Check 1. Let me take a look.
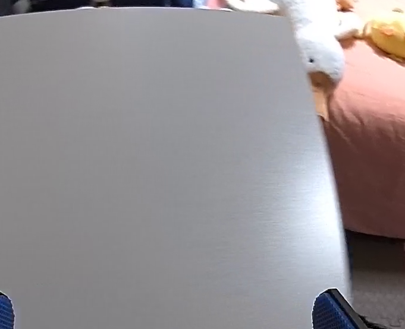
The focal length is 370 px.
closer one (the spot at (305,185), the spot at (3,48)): spot at (305,185)
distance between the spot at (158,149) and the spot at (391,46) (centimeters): 106
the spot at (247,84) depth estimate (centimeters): 29
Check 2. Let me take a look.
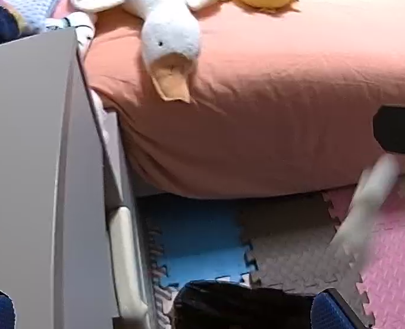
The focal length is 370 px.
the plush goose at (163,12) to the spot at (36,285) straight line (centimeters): 76
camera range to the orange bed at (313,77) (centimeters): 84
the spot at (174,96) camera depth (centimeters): 72
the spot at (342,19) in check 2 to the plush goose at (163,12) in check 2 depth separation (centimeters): 21
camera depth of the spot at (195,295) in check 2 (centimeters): 70
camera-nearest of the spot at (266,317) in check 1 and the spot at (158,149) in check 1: spot at (266,317) in check 1
